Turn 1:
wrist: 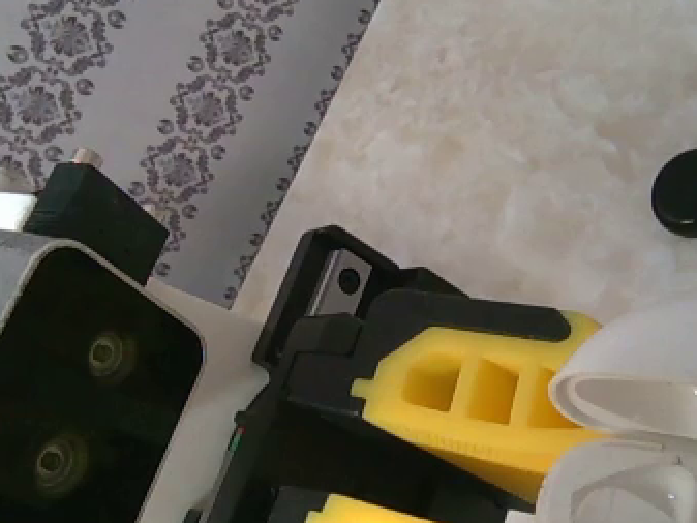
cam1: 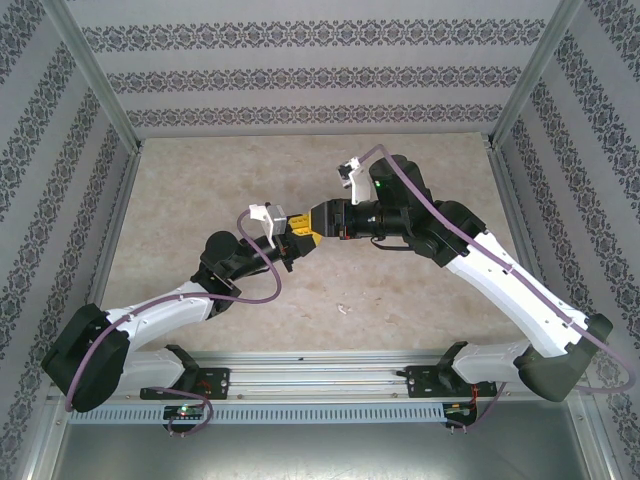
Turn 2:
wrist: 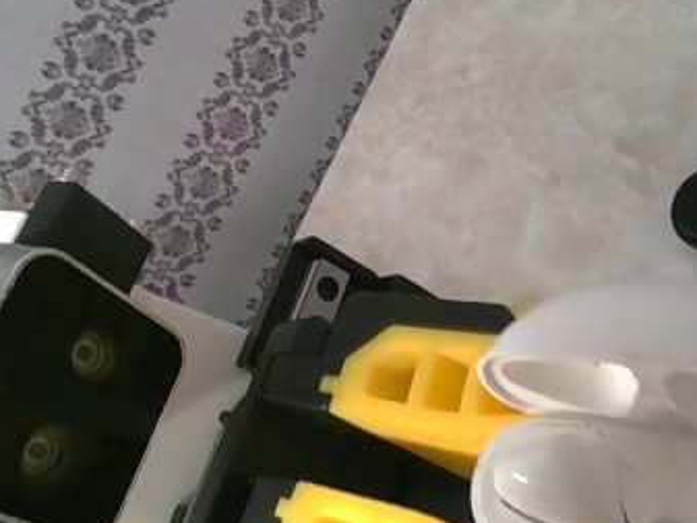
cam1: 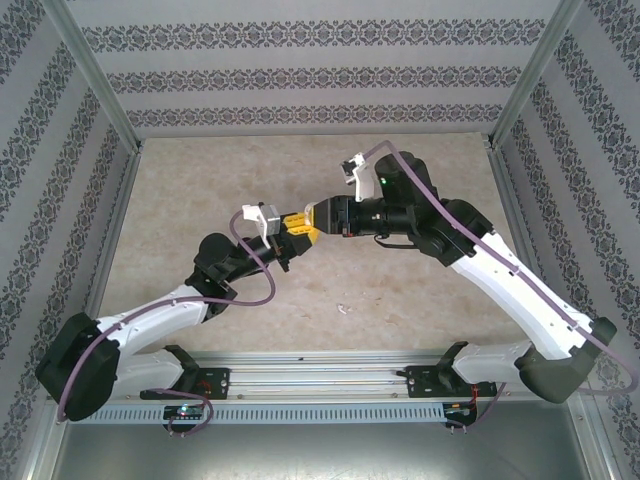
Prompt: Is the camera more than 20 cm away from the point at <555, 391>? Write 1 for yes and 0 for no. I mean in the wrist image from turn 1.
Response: 0

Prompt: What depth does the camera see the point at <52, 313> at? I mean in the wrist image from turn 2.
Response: 13.5 cm

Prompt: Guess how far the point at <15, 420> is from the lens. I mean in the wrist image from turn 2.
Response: 12.9 cm

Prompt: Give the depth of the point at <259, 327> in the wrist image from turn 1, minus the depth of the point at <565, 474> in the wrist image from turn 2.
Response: 7.0 cm

